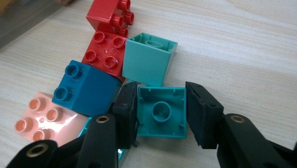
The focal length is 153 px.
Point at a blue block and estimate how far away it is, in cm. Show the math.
Position in the image: (84, 87)
Edges: (76, 111), (97, 69)
Span in pixels = sqrt((97 - 76)^2 + (111 - 69)^2) = 47 px
Real span: about 3.1 cm
Depth = focal length * real span / span in pixels = 153 * 3.1 / 47 = 10.1 cm
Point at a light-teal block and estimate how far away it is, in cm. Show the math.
Position in the image: (149, 61)
Edges: (125, 53), (169, 66)
Span in pixels = sqrt((169 - 125)^2 + (66 - 53)^2) = 46 px
Real span: about 3.1 cm
Depth = focal length * real span / span in pixels = 153 * 3.1 / 46 = 10.3 cm
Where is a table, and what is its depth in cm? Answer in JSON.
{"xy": [246, 45], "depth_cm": 12.7}
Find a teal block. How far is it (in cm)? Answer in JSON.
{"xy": [161, 113], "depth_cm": 9.1}
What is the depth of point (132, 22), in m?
0.138
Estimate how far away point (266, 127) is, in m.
0.111
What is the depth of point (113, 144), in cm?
5.5
